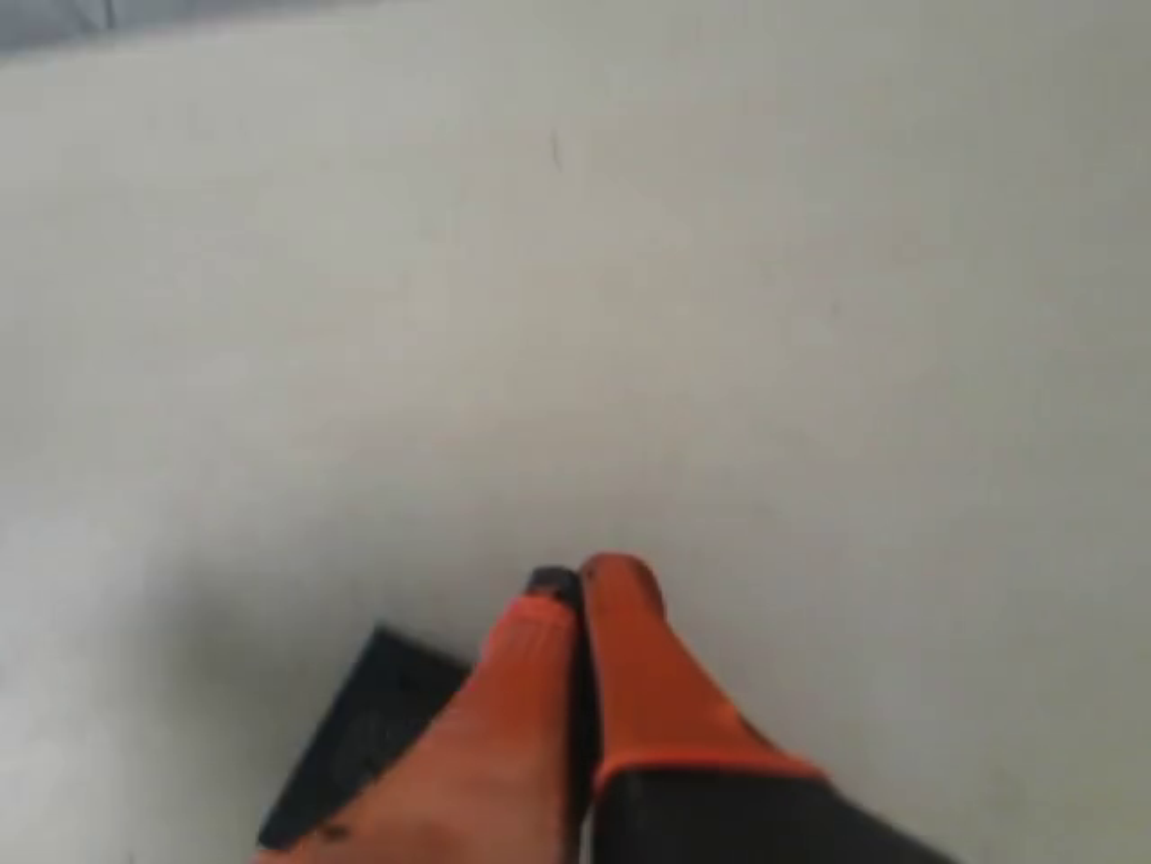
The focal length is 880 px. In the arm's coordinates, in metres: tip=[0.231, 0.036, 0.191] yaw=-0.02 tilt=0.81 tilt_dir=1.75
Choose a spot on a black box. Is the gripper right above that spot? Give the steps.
Black box: at (369, 729)
Going straight down, the gripper lands at: (684, 744)
Gap right in the image ≈ -0.108 m
Gap up in the image ≈ 0.004 m
Image right, in the arm's axes = (cos(yaw), sin(yaw)) = (cos(-0.02), sin(-0.02)) = (1.000, -0.020)
Image up, in the arm's axes = (-sin(yaw), cos(yaw)) = (0.020, 1.000)
Move = gap right · image right + gap up · image up = -0.108 · (1.000, -0.020) + 0.004 · (0.020, 1.000) = (-0.108, 0.006) m
Goal = tip + move = (0.231, 0.036) + (-0.108, 0.006) = (0.123, 0.042) m
Length of the move = √((-0.108)² + 0.006²) = 0.108 m
Lined up (within 0.02 m)? 0.108 ≥ 0.02, so no
